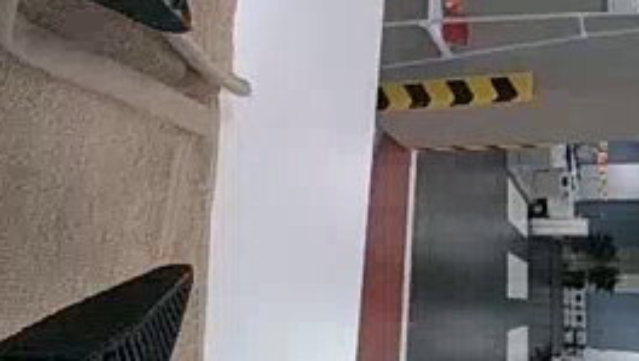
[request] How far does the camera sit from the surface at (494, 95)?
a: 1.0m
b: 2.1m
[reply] b: 2.1m
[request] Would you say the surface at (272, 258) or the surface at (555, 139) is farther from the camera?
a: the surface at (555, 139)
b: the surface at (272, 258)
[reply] a: the surface at (555, 139)
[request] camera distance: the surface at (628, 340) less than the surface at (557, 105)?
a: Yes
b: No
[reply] b: No
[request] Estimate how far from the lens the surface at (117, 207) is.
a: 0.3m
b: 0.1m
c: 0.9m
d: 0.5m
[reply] a: 0.3m
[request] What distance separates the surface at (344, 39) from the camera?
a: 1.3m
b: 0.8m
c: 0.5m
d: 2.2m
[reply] c: 0.5m
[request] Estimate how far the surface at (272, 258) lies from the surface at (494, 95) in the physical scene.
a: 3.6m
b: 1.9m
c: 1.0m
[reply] b: 1.9m
